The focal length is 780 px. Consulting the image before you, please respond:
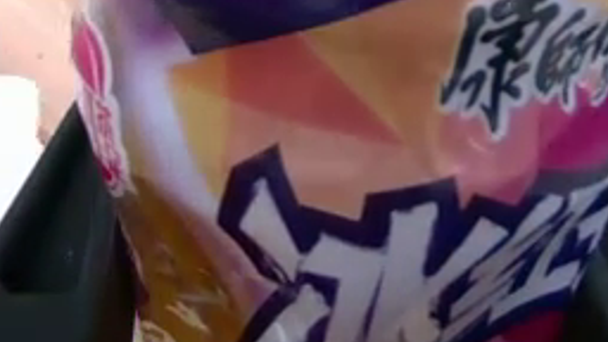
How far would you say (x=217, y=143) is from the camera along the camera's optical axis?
0.068 m

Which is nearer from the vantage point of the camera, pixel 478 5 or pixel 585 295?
pixel 478 5

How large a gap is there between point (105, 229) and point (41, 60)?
1.761 ft

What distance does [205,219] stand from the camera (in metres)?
0.073

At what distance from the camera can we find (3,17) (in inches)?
22.82

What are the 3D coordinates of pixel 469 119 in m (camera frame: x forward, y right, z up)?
(0.066, 0.014, 0.004)

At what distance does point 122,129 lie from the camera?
0.240ft

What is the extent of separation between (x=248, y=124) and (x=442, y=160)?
0.017 meters

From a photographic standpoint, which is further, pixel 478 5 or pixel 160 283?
pixel 160 283

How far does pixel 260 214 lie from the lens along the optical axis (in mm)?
71

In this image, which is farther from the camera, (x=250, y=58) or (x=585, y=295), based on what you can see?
(x=585, y=295)

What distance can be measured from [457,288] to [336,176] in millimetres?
18

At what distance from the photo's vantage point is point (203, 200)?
0.237 feet

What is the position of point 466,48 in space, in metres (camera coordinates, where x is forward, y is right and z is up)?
(0.063, 0.013, 0.010)

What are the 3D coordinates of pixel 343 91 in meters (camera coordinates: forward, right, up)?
(0.064, 0.003, 0.007)

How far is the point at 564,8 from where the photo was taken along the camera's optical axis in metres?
0.064

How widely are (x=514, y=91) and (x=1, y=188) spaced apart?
28.8 centimetres

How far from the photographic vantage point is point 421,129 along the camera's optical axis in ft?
0.216

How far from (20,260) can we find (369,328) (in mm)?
38

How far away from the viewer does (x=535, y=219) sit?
74mm
